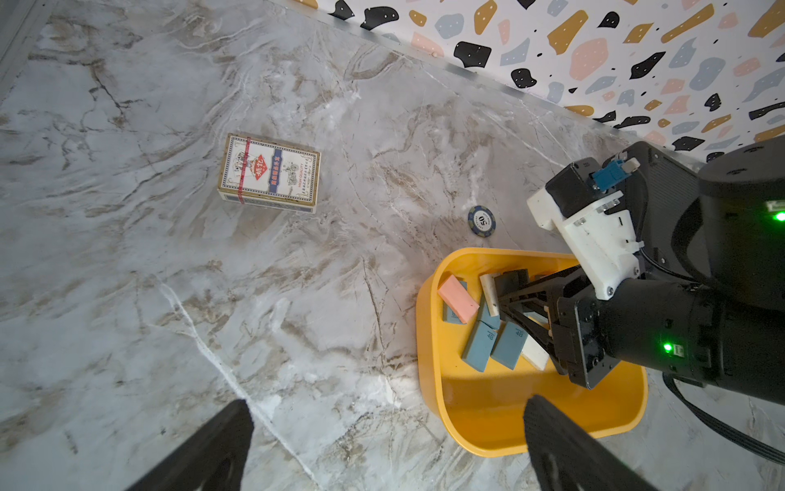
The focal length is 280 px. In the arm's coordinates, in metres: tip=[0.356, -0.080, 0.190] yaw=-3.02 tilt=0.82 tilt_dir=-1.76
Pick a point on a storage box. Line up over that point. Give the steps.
Storage box: pixel (268, 172)
Going straight down, the gripper lands at: (329, 372)
Offset right in the picture ≈ -0.072 m
Offset up in the picture ≈ 0.172 m
Picture right, in the arm's axes = (cos(yaw), sin(yaw)) = (cos(-3.02), sin(-3.02)) = (-0.993, -0.121)
Picture up, in the arm's axes = (-sin(yaw), cos(yaw)) = (0.121, -0.993)
Move = offset right × picture right + offset up × picture up = -0.072 × (-0.993, -0.121) + 0.172 × (0.121, -0.993) = (0.092, -0.162) m
New position = tip + move = (0.356, -0.080) + (0.092, -0.162) = (0.448, -0.242) m
Length of the move = √(0.092² + (-0.162)²) = 0.186 m
Lined up before the move (within 0.02 m)? 0.186 ≥ 0.02, so no
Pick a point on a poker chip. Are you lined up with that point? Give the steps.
Poker chip: pixel (481, 217)
Going straight down, the gripper lands at: (329, 372)
Offset right in the picture ≈ 0.181 m
Offset up in the picture ≈ 0.168 m
Picture right, in the arm's axes = (cos(yaw), sin(yaw)) = (cos(-3.02), sin(-3.02)) = (-0.993, -0.121)
Picture up, in the arm's axes = (-sin(yaw), cos(yaw)) = (0.121, -0.993)
Move = offset right × picture right + offset up × picture up = 0.181 × (-0.993, -0.121) + 0.168 × (0.121, -0.993) = (-0.159, -0.189) m
New position = tip + move = (0.356, -0.080) + (-0.159, -0.189) = (0.197, -0.269) m
Length of the move = √((-0.159)² + (-0.189)²) = 0.247 m
Lined up (within 0.02 m)? 0.247 ≥ 0.02, so no
